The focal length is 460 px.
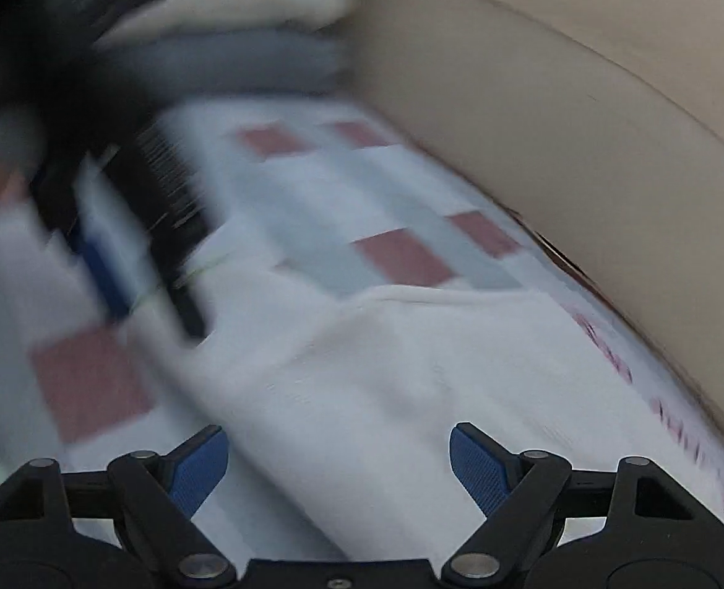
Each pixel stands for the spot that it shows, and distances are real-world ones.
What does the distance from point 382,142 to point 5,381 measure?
1.632ft

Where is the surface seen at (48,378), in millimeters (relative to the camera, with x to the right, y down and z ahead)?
(-179, 45, 217)

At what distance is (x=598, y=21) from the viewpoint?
0.39m

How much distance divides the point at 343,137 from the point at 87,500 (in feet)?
1.74

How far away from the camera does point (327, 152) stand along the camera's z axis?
1.661 ft

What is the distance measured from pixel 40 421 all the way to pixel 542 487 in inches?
9.59

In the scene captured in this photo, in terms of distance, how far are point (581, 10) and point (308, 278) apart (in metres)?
0.42

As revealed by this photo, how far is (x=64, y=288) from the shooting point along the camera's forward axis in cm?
26.3

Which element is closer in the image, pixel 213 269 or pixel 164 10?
pixel 213 269

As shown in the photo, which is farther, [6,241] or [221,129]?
[221,129]

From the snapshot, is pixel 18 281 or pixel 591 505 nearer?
pixel 591 505

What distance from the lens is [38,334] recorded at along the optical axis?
233 millimetres

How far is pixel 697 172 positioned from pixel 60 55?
0.55 metres

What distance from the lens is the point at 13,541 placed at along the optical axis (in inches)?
1.87

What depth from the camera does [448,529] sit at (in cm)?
21.2

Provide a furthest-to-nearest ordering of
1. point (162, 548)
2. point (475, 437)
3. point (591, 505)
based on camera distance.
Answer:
point (475, 437) → point (591, 505) → point (162, 548)

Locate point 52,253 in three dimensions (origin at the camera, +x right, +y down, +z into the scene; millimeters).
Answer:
(-222, -34, 279)

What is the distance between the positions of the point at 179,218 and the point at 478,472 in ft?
0.47

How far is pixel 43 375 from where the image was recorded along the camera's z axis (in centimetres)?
21.7

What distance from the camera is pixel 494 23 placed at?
47.2cm

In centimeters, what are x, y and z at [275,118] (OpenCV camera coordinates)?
(-10.3, -21.8, 53.4)

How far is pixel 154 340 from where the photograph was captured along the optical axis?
255 mm

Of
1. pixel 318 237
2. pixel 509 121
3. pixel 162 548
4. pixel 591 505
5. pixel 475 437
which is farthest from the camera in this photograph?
pixel 509 121
